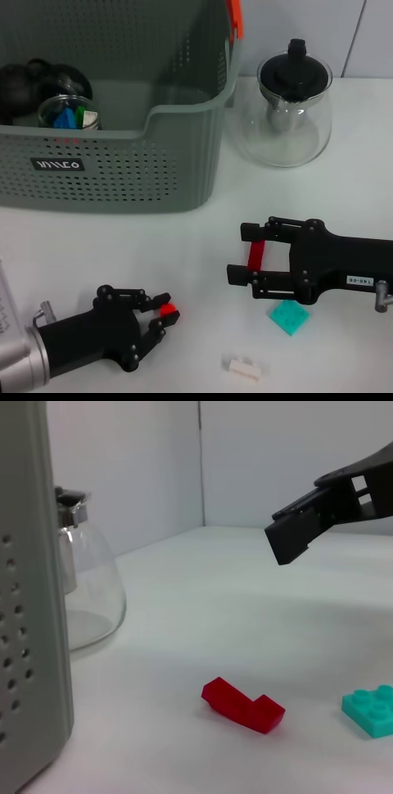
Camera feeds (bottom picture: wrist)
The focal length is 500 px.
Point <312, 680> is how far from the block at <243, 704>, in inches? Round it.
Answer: roughly 3 inches
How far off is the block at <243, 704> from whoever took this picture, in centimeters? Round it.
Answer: roughly 29 centimeters
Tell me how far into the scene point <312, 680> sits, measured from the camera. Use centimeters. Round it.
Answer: roughly 34 centimeters
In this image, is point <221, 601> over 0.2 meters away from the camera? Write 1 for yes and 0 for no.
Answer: 1
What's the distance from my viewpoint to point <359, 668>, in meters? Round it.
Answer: roughly 0.35 meters
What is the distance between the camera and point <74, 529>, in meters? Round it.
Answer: roughly 0.39 meters
